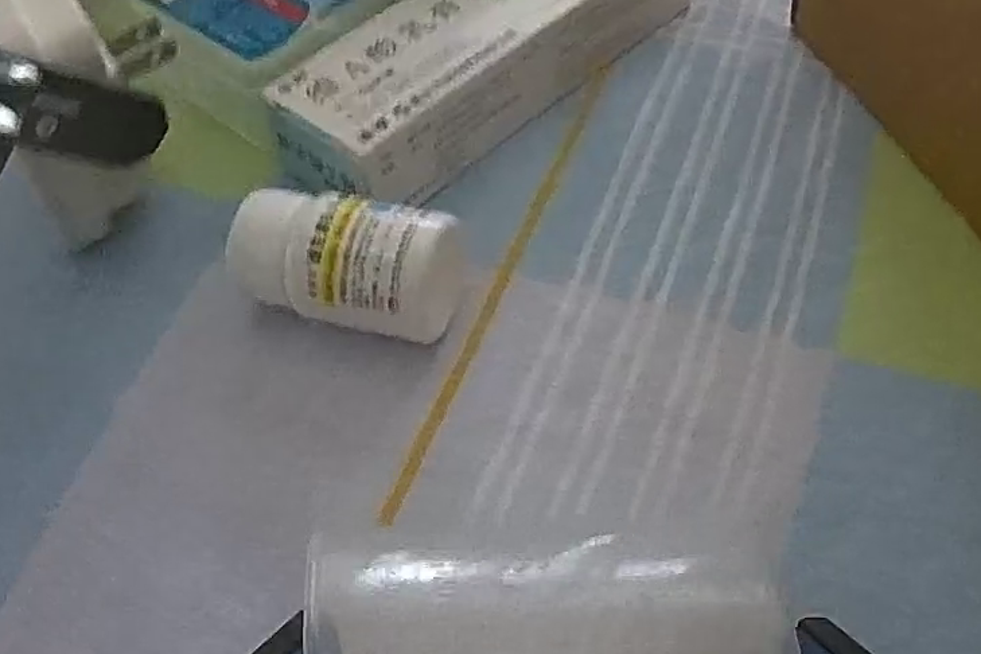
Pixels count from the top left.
Question: Would a person carrying the adapter over to the pill bottle have to move it toward the right or the left side of the photo?
Answer: Right.

Question: In this gripper camera view, is the pill bottle narrow enough to fit between fingers that open to 40 millimeters?
Answer: Yes.

Question: I need the image direction: is the pill bottle up or down from the adapter in this shot?
Answer: Down.

